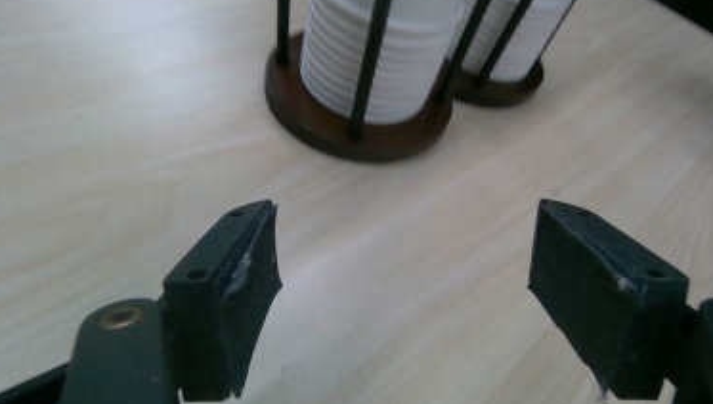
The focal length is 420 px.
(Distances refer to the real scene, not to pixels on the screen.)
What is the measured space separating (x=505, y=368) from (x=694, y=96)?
0.34m

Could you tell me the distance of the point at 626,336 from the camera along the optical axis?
6.8cm

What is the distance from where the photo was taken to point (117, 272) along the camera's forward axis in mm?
152

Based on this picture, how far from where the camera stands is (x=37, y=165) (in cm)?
17.0

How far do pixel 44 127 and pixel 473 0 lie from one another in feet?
0.74

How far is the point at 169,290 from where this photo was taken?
0.220ft

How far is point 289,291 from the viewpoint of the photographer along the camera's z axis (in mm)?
162

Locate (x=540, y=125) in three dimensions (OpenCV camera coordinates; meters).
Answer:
(0.120, -0.050, 0.267)

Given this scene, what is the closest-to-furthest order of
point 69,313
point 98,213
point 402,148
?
point 69,313, point 98,213, point 402,148

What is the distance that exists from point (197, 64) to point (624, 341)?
23.0cm

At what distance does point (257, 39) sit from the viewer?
25.5cm

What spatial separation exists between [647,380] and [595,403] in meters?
0.11

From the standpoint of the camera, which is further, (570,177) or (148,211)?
(570,177)

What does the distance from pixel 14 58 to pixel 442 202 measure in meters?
0.22

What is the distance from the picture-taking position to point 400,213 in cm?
19.7

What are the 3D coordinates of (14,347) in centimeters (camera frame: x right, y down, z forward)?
(-10.7, 4.5, 13.1)

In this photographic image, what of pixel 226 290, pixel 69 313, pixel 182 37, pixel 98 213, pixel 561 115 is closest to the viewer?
pixel 226 290

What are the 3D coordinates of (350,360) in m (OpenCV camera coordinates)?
(-0.002, 0.058, 0.151)

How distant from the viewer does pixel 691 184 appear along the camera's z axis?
0.27 m

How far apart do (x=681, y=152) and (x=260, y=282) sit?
0.33 metres

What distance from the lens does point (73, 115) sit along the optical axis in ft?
0.62

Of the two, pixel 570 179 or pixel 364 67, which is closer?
pixel 364 67

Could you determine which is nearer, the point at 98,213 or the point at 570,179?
the point at 98,213
